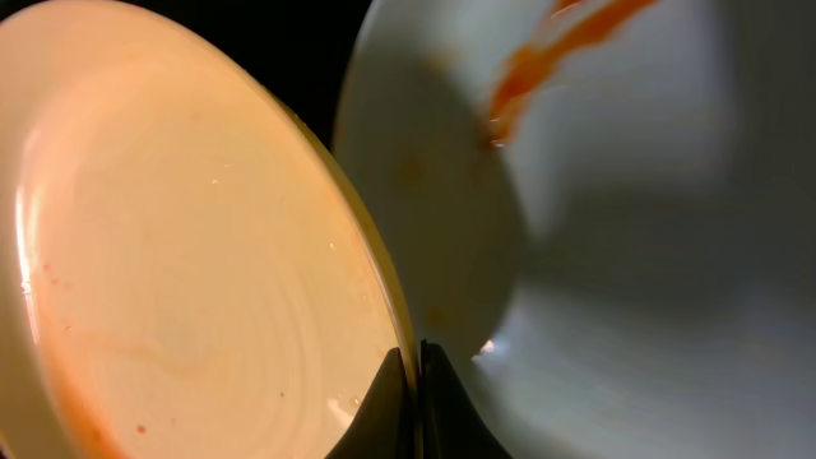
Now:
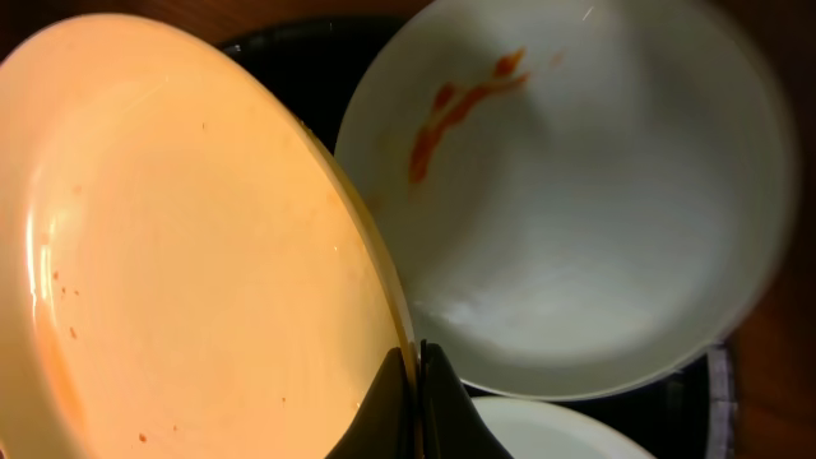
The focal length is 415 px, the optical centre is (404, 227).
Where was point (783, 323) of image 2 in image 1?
out of view
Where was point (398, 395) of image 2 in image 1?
on the gripper
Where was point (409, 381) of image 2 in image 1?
on the gripper
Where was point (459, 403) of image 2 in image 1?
on the gripper
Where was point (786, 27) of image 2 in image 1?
out of view
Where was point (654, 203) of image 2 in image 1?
out of view
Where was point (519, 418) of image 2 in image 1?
out of view
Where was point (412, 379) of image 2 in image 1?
on the gripper
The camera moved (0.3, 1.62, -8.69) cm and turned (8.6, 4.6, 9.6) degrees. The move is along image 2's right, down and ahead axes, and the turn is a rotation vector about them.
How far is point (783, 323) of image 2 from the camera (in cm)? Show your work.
In image 1: out of view, so can't triangulate
Depth ≈ 19.2 cm
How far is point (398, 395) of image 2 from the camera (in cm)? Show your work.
In image 1: it moves with the camera, so can't triangulate
Depth ≈ 7.0 cm
